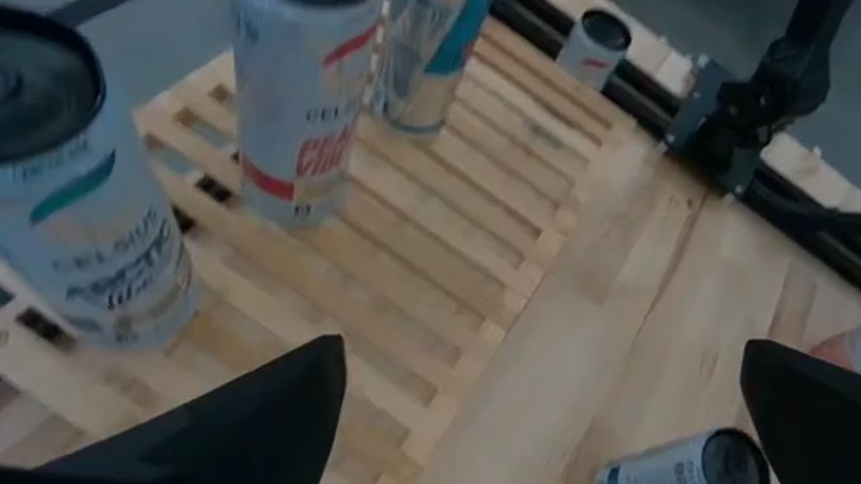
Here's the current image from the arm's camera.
Fill the blank with right or left so the sentence is correct for the camera view: 'The gripper is not to the ___ of the lid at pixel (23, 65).' -> left
Of the two upright gridlines in a rule-of-thirds overlay, which one, right or left, is closer to the lid? -> left
